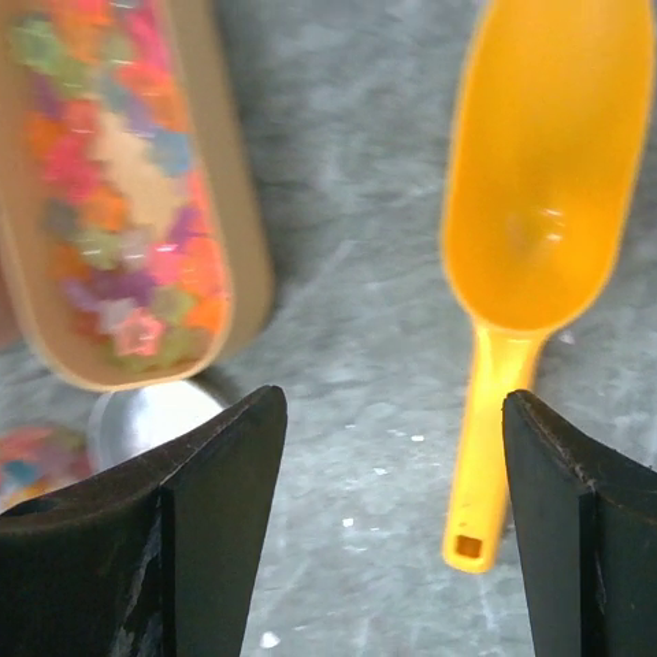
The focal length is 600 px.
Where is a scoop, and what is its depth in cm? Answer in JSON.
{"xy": [561, 60], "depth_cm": 17.4}
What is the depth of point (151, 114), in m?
0.250
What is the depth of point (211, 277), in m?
0.253
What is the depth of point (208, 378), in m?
0.286
